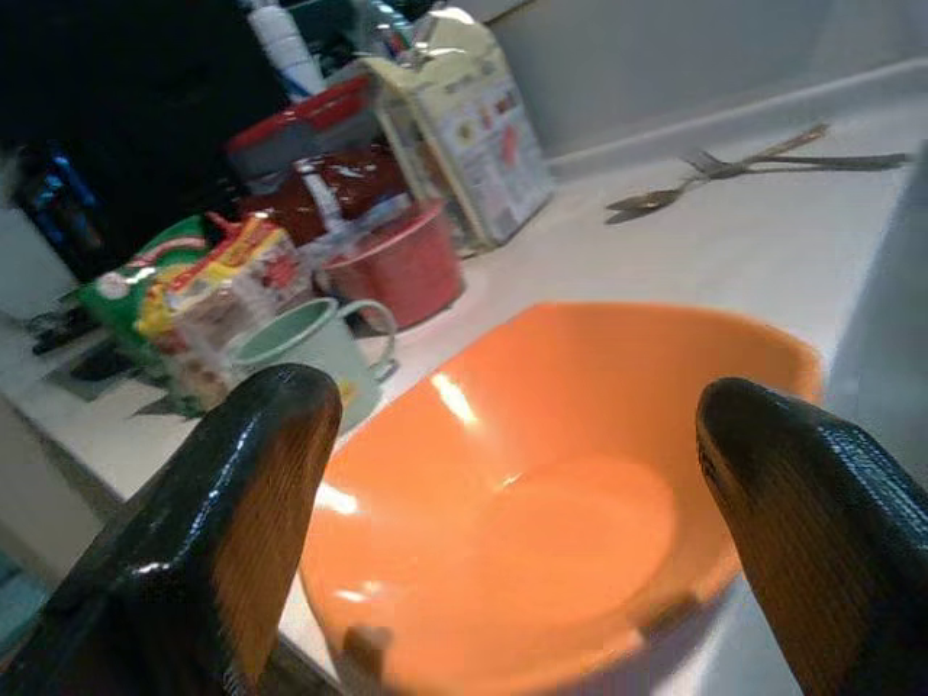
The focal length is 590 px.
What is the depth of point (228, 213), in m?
0.571
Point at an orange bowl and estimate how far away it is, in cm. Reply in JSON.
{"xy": [553, 493], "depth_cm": 26.7}
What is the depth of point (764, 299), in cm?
32.5
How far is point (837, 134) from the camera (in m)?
0.470
